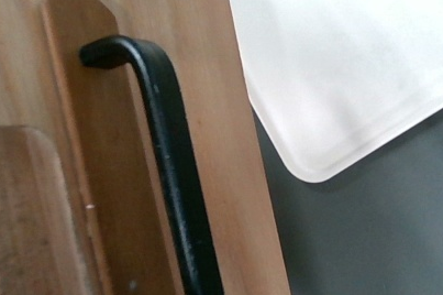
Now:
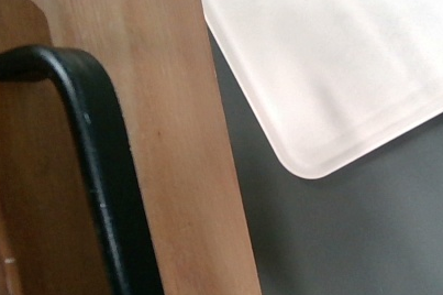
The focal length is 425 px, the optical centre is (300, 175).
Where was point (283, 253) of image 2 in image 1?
[291, 255]
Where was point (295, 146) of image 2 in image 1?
[300, 154]
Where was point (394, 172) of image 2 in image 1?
[391, 173]
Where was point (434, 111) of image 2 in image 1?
[424, 115]
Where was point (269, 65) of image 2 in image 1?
[276, 81]
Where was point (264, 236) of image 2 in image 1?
hidden
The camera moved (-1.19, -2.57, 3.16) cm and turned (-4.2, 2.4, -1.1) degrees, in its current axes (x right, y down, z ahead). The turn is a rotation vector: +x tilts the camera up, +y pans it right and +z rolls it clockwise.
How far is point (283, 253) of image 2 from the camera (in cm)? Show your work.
In image 1: (291, 255)
Lens distortion: small
Corrected for the turn = (291, 255) rotated by (4.2, -2.4, 1.1) degrees = (272, 223)
Shift in y = 223 − 253 = -30 px
Pixels from centre = 223 − 175 = 48 px
Depth = (focal length × move down − pixels from centre × move ahead) ÷ shift = (425 × (-2.57) − 48 × 3.16) ÷ (-30) = (-1092.25 − 151.68) ÷ (-30) = -1243.93 ÷ (-30) = 41.5 cm
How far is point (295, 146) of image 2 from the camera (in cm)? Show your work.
In image 1: (300, 154)
Lens distortion: small
Corrected for the turn = (300, 154) rotated by (4.2, -2.4, 1.1) degrees = (283, 122)
Shift in y = 122 − 146 = -24 px
Pixels from centre = 122 − 175 = -53 px
Depth = (focal length × move down − pixels from centre × move ahead) ÷ shift = (425 × (-2.57) − (-53) × 3.16) ÷ (-24) = (-1092.25 − (-167.48)) ÷ (-24) = -924.77 ÷ (-24) = 38.5 cm
